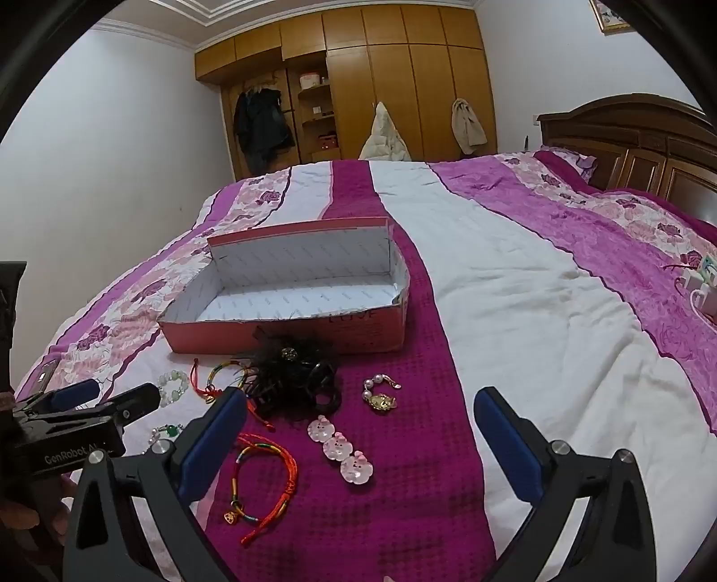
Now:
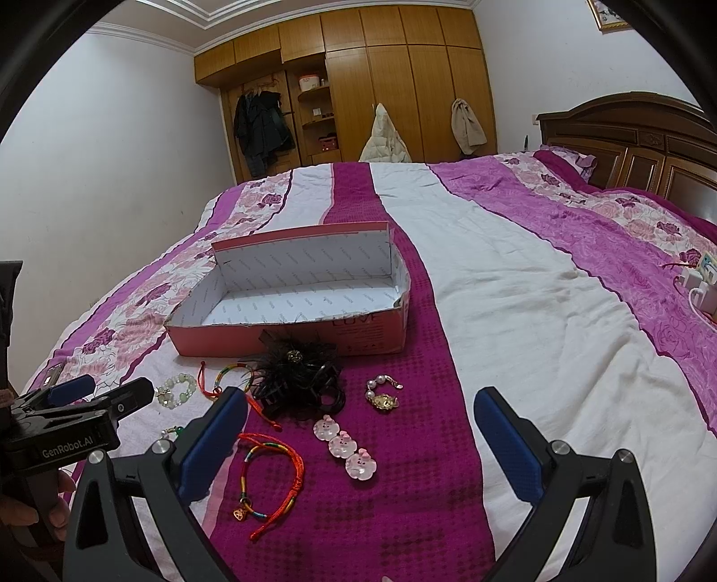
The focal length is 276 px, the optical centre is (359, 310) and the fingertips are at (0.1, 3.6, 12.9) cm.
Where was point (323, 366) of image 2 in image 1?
[319, 365]
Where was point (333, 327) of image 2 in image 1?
[329, 324]
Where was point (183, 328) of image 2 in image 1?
[176, 324]
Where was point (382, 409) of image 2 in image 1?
[379, 410]
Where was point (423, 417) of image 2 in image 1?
[423, 419]
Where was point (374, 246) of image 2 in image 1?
[374, 243]
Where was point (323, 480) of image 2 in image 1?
[318, 483]
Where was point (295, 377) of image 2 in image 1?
[290, 375]
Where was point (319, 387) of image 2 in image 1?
[314, 386]
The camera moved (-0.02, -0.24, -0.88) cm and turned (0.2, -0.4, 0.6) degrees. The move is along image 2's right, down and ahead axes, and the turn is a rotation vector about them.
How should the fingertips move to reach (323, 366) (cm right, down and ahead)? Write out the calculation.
In image 1: (319, 365)
Lens distortion: small
With the camera's turn undone = (319, 365) rotated by (-0.2, 0.4, -0.6) degrees = (322, 366)
Parallax in x = 322 - 323 = -1 px, too small to triangulate
Estimated depth ≈ 20.6 cm
Right of the camera = (x - centre x) * depth / focal length = (323 - 359) * 20.6 / 276 = -2.7 cm
Down from the camera = (y - centre y) * depth / focal length = (366 - 310) * 20.6 / 276 = 4.2 cm
Offset = (right, down, depth) - fingertips = (-2.7, 4.2, 20.6) - (0.1, 3.6, 12.9) = (-2.8, 0.6, 7.7) cm
Between the fingers? no
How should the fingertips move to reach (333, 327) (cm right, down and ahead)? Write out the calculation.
In image 1: (329, 324)
Lens distortion: small
With the camera's turn undone = (329, 324) rotated by (-0.2, 0.4, -0.6) degrees = (331, 325)
Parallax in x = 331 - 333 = -2 px, too small to triangulate
Estimated depth ≈ 24.1 cm
Right of the camera = (x - centre x) * depth / focal length = (333 - 359) * 24.1 / 276 = -2.3 cm
Down from the camera = (y - centre y) * depth / focal length = (327 - 310) * 24.1 / 276 = 1.5 cm
Offset = (right, down, depth) - fingertips = (-2.3, 1.5, 24.1) - (0.1, 3.6, 12.9) = (-2.4, -2.1, 11.2) cm
Between the fingers? no
